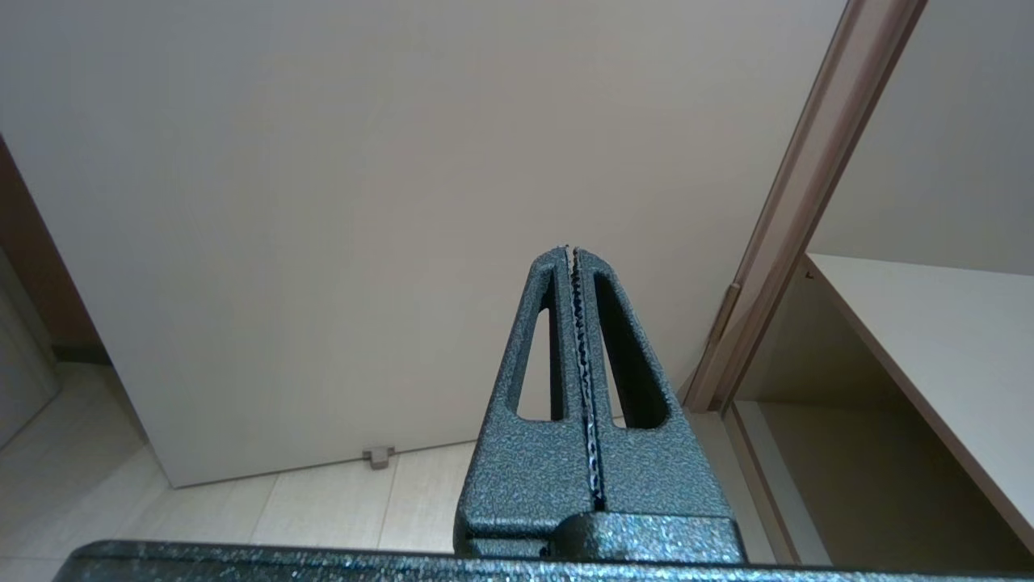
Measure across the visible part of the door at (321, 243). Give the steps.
Physical size: about 85.6 cm
Endpoints: (56, 243), (746, 243)
Size in pixels = 746 - 56 = 690 px
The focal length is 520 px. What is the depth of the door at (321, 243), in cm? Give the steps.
Distance = focal length * physical size / size in pixels = 520 * 85.6 / 690 = 64.5 cm
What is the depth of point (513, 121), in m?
0.590
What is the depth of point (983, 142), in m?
0.647
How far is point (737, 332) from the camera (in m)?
0.879
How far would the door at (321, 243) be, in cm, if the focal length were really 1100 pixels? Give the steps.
Distance = focal length * physical size / size in pixels = 1100 * 85.6 / 690 = 136.5 cm
